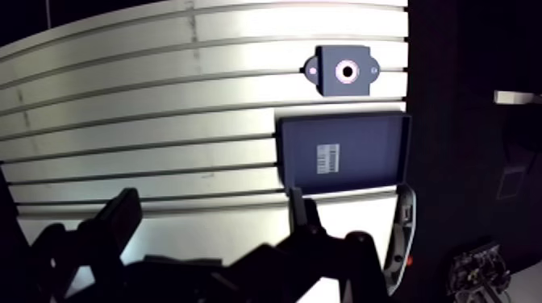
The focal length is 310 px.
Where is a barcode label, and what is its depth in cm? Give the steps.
Pixel: (328, 151)
Edges: (317, 159), (339, 159)
Span in pixels = 339 − 317 = 22 px
Physical span ≈ 3.7 cm
Distance from the camera = focal length × physical span ÷ span in pixels = 310 × 3.7 ÷ 22 = 52.1 cm
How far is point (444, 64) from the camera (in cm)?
137.2
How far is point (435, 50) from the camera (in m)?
1.34
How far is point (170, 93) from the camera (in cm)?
44.5
